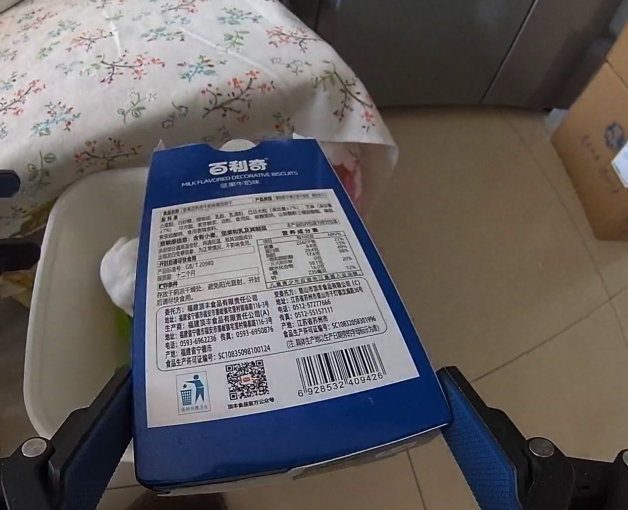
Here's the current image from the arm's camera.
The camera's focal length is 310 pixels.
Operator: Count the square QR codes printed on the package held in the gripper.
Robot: One QR code
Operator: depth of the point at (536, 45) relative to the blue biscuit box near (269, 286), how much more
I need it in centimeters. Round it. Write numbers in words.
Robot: forty-seven centimetres
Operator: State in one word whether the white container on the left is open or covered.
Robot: Open
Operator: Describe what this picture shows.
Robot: A gripper holds a blue and white biscuit box above a tiled floor, with a white container and a table covered by a floral cloth behind it.
